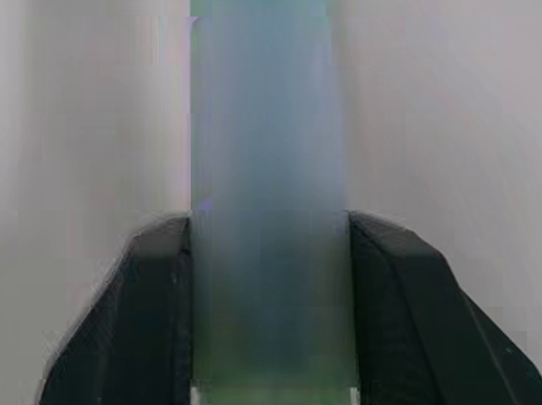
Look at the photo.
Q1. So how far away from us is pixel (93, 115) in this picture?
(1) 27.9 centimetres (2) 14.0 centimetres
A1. 2

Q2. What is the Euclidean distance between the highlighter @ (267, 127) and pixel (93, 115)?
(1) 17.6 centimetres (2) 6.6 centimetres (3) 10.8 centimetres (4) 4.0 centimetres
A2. 2

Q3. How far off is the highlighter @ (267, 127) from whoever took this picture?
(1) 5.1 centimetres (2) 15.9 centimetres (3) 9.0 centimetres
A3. 3

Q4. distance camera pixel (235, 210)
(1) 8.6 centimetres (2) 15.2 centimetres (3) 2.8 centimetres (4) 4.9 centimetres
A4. 1

